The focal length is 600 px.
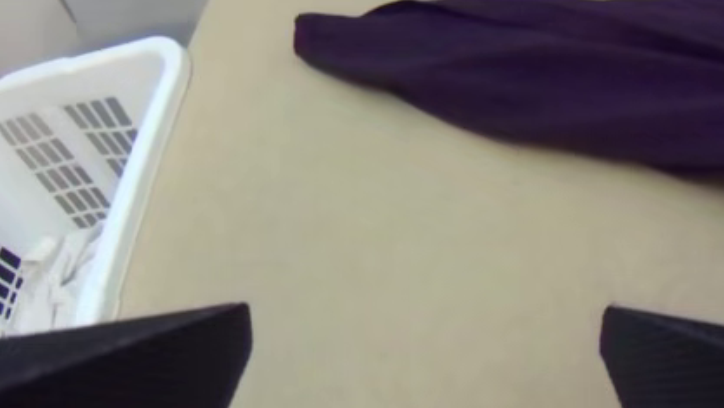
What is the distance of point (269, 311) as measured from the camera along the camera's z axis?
31.1cm

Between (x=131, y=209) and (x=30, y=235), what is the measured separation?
0.401 metres

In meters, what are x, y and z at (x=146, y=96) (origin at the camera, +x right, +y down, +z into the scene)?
(-0.190, -0.091, 0.496)

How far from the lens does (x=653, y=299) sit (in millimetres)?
254

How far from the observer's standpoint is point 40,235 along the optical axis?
2.221ft

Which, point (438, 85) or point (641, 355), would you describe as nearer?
point (641, 355)

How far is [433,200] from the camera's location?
1.049ft

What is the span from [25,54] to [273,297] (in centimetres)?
84.3

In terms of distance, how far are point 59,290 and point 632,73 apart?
0.597m

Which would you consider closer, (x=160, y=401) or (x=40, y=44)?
(x=160, y=401)

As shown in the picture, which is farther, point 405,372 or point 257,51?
point 257,51

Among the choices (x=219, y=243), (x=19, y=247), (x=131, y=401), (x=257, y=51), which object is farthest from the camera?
(x=19, y=247)

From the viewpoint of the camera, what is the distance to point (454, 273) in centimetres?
29.3

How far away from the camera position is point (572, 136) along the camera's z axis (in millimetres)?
298

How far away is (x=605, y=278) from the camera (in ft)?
0.877

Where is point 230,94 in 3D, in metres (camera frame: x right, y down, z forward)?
(-0.095, -0.077, 0.417)

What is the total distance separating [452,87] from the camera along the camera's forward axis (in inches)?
13.14

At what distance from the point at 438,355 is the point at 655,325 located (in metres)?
0.194

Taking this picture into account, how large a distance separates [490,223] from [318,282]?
94mm

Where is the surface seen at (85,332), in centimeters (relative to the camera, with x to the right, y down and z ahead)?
(-3.7, 1.7, 7.4)

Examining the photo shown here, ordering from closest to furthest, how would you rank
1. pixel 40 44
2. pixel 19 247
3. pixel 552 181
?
pixel 552 181, pixel 19 247, pixel 40 44

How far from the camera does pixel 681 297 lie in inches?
9.83

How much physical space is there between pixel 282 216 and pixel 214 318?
25.0 centimetres
